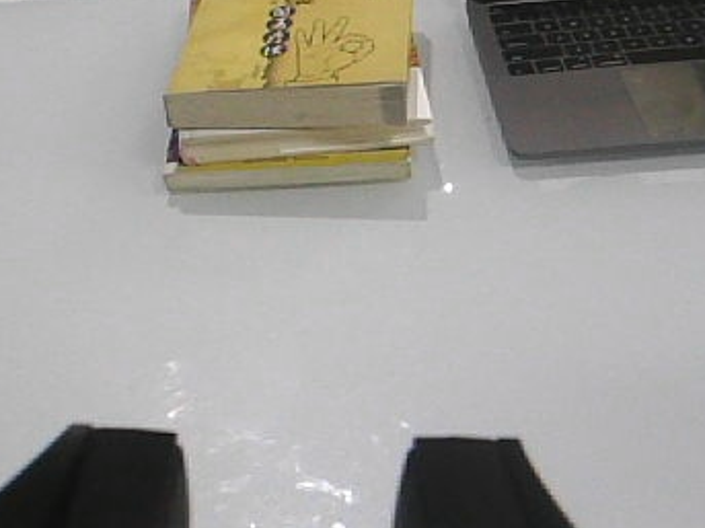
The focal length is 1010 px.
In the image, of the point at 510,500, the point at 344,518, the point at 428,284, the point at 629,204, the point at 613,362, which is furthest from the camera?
the point at 629,204

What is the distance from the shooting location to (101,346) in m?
0.525

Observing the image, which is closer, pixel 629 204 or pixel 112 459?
pixel 112 459

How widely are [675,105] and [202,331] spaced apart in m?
0.338

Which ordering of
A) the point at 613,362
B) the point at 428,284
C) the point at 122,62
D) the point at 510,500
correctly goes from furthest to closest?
1. the point at 122,62
2. the point at 428,284
3. the point at 613,362
4. the point at 510,500

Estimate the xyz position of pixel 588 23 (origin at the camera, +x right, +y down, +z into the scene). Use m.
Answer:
(0.170, -0.173, 0.740)

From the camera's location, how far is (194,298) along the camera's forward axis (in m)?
0.549

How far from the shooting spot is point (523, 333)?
51.9cm

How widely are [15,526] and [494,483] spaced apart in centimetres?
4.7

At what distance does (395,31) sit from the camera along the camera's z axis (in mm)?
625

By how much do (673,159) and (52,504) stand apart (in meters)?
0.581

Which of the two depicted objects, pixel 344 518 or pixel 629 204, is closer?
pixel 344 518

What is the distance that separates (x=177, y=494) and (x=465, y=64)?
65.2 centimetres

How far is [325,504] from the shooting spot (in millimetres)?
443

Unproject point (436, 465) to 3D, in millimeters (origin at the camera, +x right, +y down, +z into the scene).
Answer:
(9, 21, 107)

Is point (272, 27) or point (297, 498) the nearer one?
point (297, 498)

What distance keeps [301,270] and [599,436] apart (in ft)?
0.614

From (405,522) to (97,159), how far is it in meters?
0.588

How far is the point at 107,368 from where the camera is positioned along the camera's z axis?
513mm

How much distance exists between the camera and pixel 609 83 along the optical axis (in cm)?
67.9

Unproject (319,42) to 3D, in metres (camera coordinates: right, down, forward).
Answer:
(-0.021, -0.138, 0.626)

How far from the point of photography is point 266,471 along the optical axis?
0.457m

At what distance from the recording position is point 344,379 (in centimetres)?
50.0
